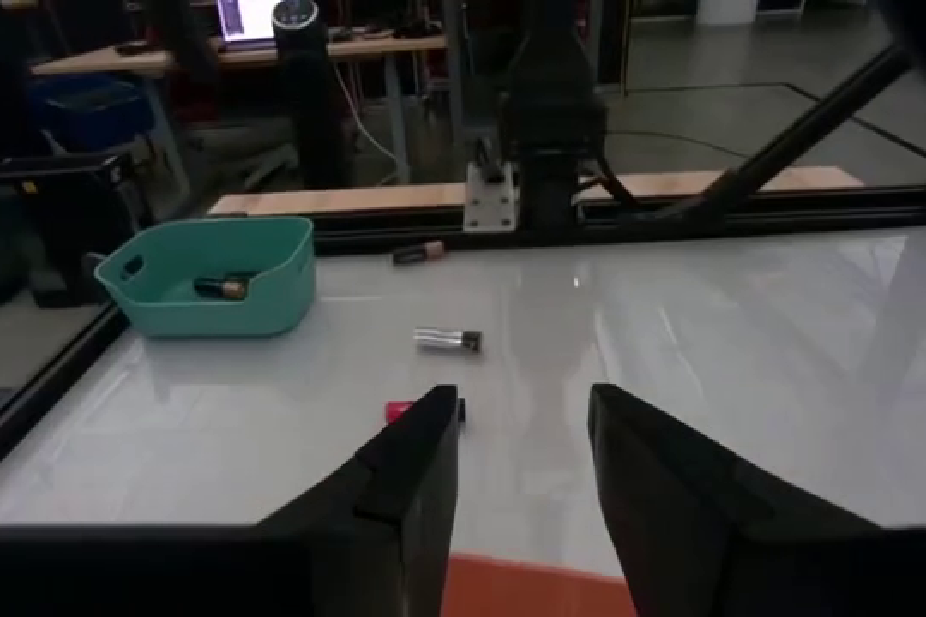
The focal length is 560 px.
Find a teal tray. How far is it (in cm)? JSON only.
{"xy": [180, 251], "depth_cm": 48.9}
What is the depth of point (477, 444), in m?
0.324
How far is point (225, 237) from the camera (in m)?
0.487
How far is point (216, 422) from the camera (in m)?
0.355
